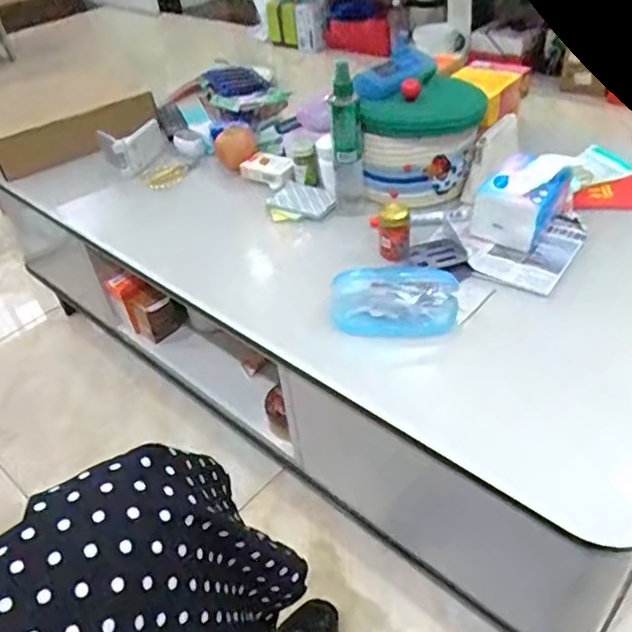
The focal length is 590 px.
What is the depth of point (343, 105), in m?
0.840
